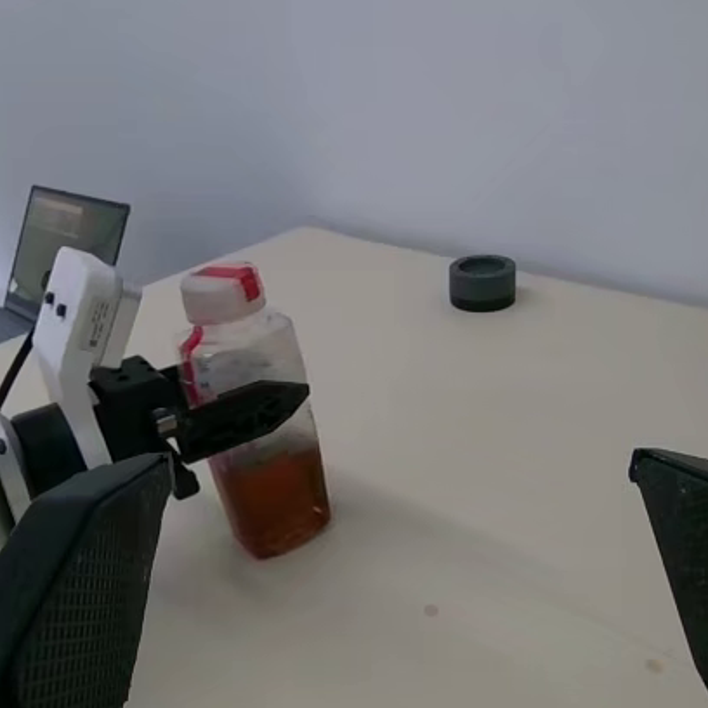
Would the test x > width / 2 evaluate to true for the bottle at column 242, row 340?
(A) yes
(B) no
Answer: (B) no
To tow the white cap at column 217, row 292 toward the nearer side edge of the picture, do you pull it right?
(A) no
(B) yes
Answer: (A) no
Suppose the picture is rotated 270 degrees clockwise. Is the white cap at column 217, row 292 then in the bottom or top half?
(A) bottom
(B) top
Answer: (A) bottom
